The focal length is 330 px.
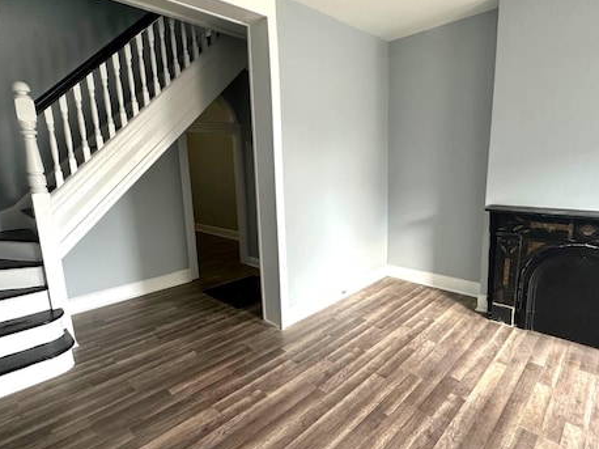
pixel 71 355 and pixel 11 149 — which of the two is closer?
pixel 71 355

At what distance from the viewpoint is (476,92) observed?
3.08 metres

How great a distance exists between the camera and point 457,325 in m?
2.82

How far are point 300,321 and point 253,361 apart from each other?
0.70 m

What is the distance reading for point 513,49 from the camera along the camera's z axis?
261cm

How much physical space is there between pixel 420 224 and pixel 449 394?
204 centimetres

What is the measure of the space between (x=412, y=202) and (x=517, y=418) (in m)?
2.35

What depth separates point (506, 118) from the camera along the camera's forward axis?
271cm

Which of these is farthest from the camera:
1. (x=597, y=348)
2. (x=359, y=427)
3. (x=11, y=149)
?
(x=11, y=149)

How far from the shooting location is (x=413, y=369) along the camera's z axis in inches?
88.7

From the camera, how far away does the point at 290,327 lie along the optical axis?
115 inches

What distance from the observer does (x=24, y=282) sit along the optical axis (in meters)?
2.48

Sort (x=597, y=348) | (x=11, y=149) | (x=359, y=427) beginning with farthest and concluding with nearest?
(x=11, y=149)
(x=597, y=348)
(x=359, y=427)

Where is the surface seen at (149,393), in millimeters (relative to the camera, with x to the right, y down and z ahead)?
(-949, 1075, 2131)

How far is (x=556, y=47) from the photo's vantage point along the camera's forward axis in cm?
243

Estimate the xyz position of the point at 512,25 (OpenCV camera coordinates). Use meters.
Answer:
(1.69, -1.58, 2.59)

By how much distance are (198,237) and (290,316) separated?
3988 mm

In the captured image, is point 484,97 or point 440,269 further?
point 440,269

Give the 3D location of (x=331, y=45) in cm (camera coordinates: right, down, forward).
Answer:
(30, -165, 304)

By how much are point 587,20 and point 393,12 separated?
143 centimetres

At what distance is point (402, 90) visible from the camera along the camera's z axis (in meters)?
3.62

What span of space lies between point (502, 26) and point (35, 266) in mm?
4035
